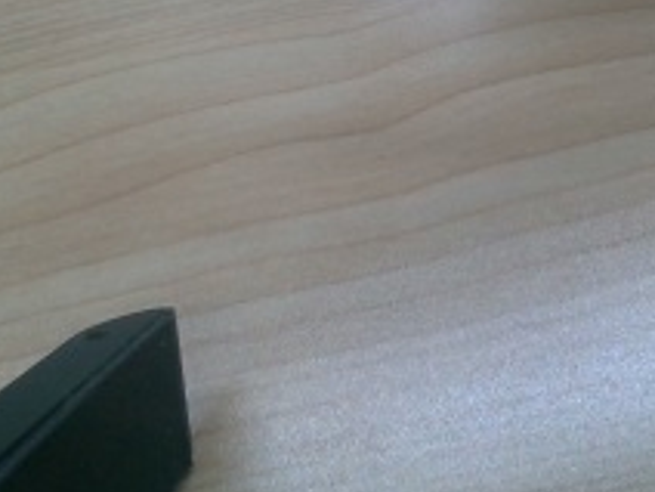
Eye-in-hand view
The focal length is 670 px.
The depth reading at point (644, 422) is eleven centimetres.
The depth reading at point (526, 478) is eleven centimetres.
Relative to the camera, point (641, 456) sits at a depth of eleven centimetres.
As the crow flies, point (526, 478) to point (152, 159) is ten centimetres.
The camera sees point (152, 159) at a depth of fifteen centimetres.
